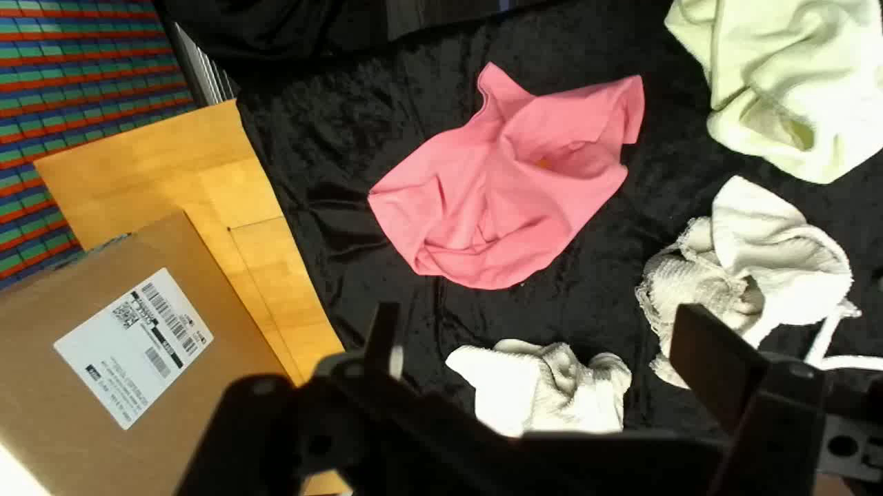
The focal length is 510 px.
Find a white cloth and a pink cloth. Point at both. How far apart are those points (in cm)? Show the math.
White cloth: at (541, 393), depth ≈ 59.7 cm
Pink cloth: at (485, 202), depth ≈ 55.1 cm
Gap across the image ≈ 23.3 cm
Depth gap = 59.7 − 55.1 = 4.6 cm
Straight-line distance = √(gap across the image² + depth gap²) = √(23.3² + 4.6²) = 23.7 cm
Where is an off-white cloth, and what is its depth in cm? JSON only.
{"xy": [786, 52], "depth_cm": 41.7}
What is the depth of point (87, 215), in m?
0.654
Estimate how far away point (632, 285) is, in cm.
58.3
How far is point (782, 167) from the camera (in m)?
0.452
